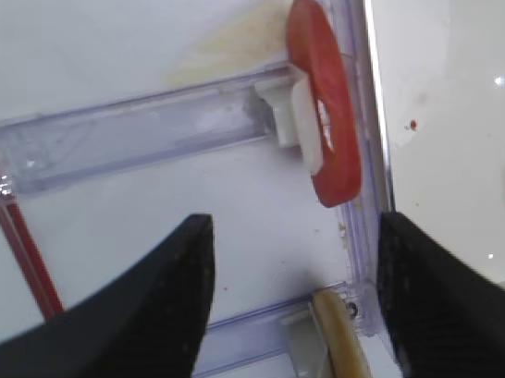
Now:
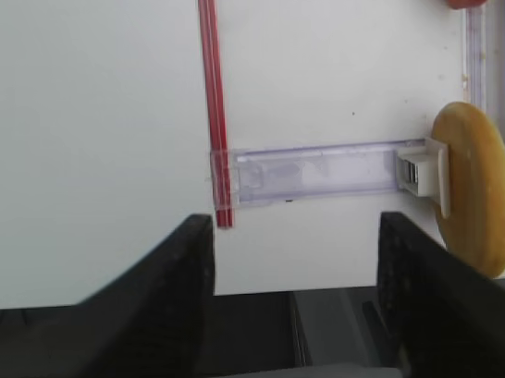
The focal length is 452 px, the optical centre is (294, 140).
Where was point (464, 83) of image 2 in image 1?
[342, 232]
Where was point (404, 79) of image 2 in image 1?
[277, 242]
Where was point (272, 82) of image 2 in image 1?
hidden
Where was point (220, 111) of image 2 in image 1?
hidden
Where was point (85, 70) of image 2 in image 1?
out of view
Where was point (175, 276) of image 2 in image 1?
on the gripper
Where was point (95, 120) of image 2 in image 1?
out of view
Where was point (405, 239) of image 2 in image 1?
on the gripper
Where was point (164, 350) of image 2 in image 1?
on the gripper
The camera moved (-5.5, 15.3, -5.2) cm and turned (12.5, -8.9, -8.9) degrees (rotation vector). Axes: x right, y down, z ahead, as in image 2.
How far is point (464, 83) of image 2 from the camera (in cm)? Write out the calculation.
Match in image 1: (342, 232)
Lens distortion: small
Without the rotation = (342, 232) rotated by (-12.5, 8.9, 8.9) degrees = (396, 358)
Shift in y = 358 - 83 = 275 px
Pixels from centre = 358 - 140 = 218 px
Depth = (focal length × move down - pixels from centre × move ahead) / shift = (452 × 15.3 - 218 × (-5.2)) / 275 = (6915.6 - (-1133.6)) / 275 = 8049.2 / 275 = 29.3 cm
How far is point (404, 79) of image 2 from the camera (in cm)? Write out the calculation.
Match in image 1: (277, 242)
Lens distortion: small
Without the rotation = (277, 242) rotated by (-12.5, 8.9, 8.9) degrees = (324, 355)
Shift in y = 355 - 79 = 276 px
Pixels from centre = 355 - 140 = 215 px
Depth = (focal length × move down - pixels from centre × move ahead) / shift = (452 × 15.3 - 215 × (-5.2)) / 276 = (6915.6 - (-1118)) / 276 = 8033.6 / 276 = 29.1 cm
